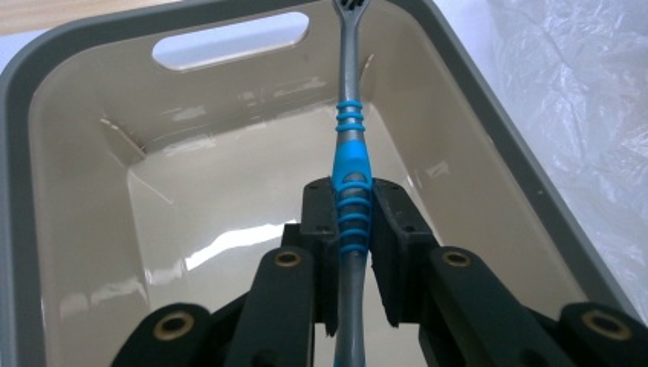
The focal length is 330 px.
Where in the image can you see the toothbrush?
(349, 146)

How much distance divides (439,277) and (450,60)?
0.129 m

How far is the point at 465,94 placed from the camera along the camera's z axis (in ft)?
0.509

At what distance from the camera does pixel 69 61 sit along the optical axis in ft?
0.472

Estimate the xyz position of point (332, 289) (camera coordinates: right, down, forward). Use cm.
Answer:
(0.2, 2.3, 7.2)

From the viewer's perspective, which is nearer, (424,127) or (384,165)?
(424,127)

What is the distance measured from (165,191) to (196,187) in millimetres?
18

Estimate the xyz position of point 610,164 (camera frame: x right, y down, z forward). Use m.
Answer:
(0.206, -0.013, 0.235)

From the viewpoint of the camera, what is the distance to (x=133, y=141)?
7.71 inches

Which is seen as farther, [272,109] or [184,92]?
[272,109]

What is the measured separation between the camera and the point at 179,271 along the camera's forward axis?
7.35 inches

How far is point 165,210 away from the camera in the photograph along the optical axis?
0.198m

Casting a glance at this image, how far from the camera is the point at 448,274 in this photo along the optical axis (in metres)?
0.063

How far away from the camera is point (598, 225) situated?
21.9cm

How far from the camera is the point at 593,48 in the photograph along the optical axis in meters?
0.273

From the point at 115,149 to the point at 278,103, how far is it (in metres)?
0.102

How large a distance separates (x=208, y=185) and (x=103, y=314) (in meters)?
0.089

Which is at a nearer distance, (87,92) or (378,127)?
(87,92)
